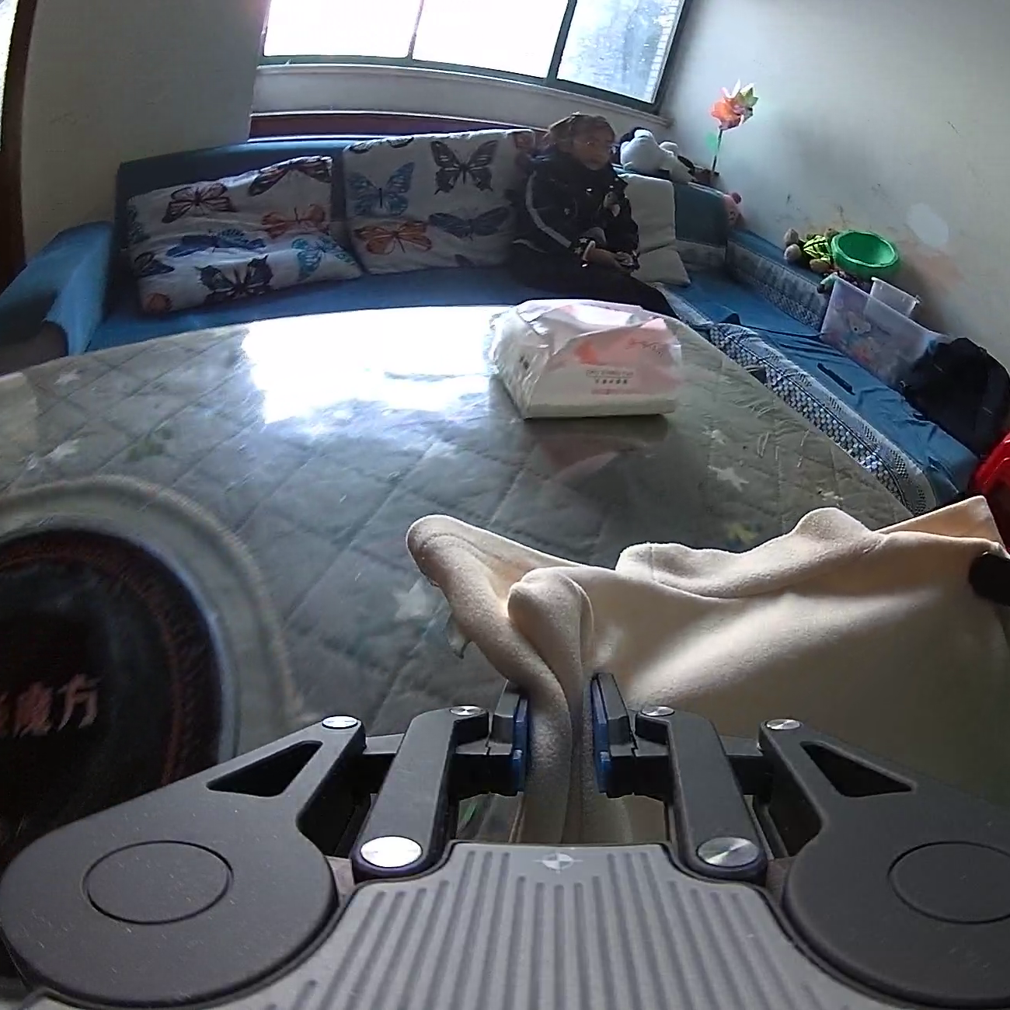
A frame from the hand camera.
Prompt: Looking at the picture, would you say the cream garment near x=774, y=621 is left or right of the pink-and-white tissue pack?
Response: right

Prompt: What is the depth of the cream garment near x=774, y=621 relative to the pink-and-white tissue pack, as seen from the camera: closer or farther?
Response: closer

